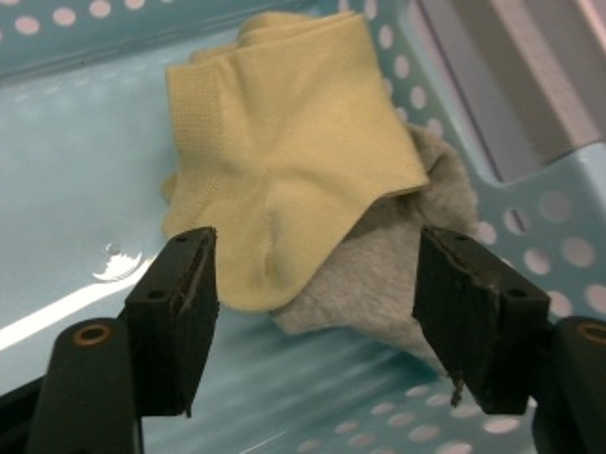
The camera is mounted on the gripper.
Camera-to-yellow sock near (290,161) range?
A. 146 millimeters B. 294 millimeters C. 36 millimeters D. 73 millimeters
A
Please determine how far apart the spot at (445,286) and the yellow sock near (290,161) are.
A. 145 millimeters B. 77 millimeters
B
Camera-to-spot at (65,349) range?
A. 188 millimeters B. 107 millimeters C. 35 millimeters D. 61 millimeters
D
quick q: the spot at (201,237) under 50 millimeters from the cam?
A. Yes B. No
B
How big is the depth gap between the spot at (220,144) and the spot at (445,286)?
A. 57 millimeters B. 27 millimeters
A
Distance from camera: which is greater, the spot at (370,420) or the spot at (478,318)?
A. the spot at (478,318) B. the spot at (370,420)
B
